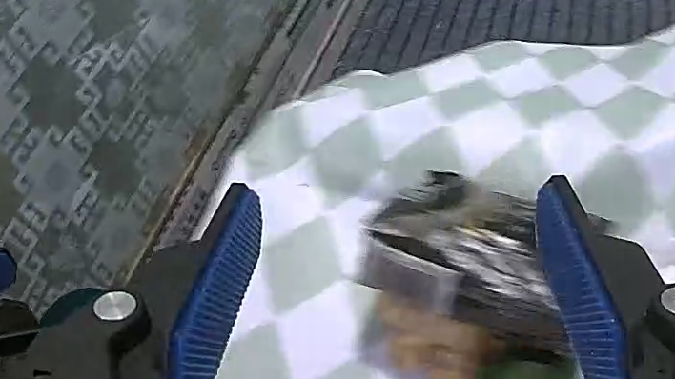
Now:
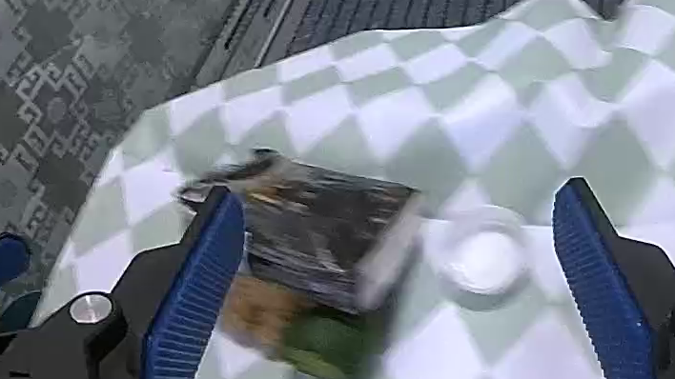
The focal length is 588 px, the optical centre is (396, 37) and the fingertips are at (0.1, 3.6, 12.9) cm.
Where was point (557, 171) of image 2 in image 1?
out of view
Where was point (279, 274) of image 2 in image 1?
[489, 317]
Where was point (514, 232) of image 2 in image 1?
out of view
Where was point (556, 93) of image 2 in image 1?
out of view
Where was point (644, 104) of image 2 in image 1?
out of view
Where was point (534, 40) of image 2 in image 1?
out of view
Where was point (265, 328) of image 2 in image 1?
[451, 370]
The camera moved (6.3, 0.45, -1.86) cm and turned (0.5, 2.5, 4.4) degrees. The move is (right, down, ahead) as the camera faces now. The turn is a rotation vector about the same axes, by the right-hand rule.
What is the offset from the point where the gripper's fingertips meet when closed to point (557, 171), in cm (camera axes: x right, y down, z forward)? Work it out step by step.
Match in image 1: out of view, so can't triangulate
Depth ≈ 20.0 cm
Right of the camera ≈ 5.7 cm
Down from the camera ≈ 4.8 cm
From the fingertips = (right, down, depth) - fingertips = (5.7, 4.8, 20.0) - (0.1, 3.6, 12.9) = (5.6, 1.2, 7.1) cm
Between the fingers? no
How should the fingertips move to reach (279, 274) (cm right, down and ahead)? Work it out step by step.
Match in image 1: (489, 317)
Lens distortion: too large to triangulate
Depth ≈ 16.8 cm
Right of the camera ≈ -3.6 cm
Down from the camera ≈ 7.3 cm
From the fingertips = (right, down, depth) - fingertips = (-3.6, 7.3, 16.8) - (0.1, 3.6, 12.9) = (-3.7, 3.7, 3.9) cm
Between the fingers? no
